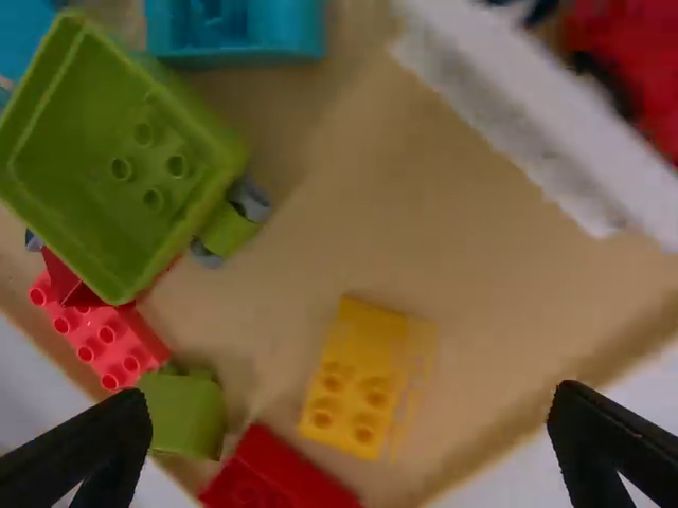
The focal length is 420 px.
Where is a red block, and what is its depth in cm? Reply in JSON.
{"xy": [277, 477], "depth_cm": 17.4}
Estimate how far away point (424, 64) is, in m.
0.144
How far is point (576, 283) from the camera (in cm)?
15.1
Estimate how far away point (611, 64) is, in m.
0.115
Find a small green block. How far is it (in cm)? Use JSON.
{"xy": [185, 414], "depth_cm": 17.3}
